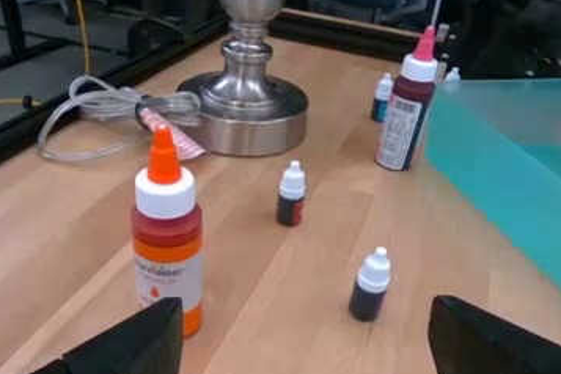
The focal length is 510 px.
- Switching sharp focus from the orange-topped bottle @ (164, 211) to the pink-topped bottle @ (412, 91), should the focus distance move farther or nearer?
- Farther.
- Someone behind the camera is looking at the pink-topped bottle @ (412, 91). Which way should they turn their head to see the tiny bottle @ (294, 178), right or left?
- Left.
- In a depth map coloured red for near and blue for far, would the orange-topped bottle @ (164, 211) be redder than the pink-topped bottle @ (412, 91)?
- Yes.
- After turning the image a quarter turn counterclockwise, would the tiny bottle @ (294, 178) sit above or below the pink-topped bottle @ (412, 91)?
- Below.
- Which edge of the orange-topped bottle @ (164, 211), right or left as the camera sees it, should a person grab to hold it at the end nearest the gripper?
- Right.
